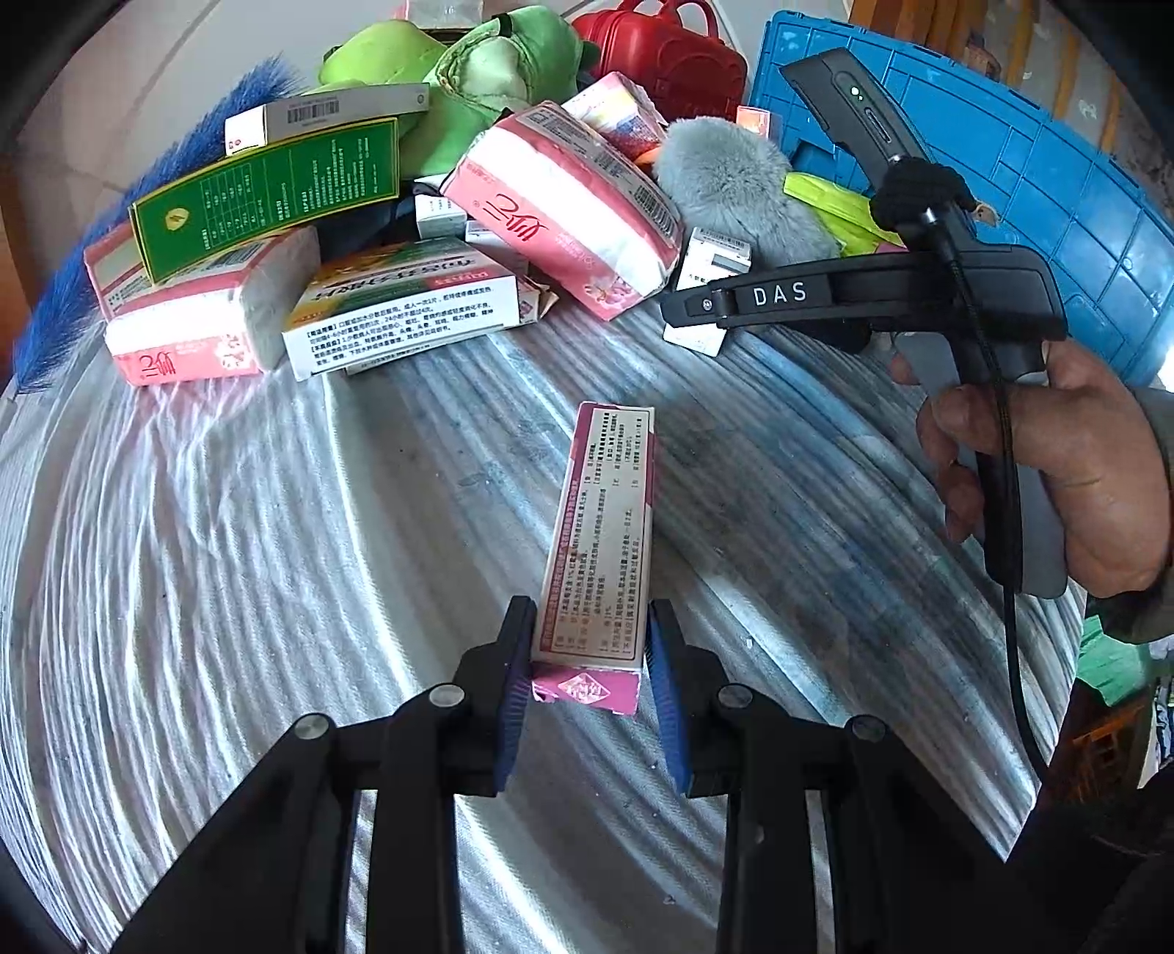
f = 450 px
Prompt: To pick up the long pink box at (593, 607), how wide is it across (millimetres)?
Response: Maybe 27 mm.

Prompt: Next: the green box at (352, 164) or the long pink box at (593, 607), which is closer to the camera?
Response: The long pink box.

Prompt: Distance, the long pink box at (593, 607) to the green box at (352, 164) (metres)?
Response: It comes to 0.254 m.

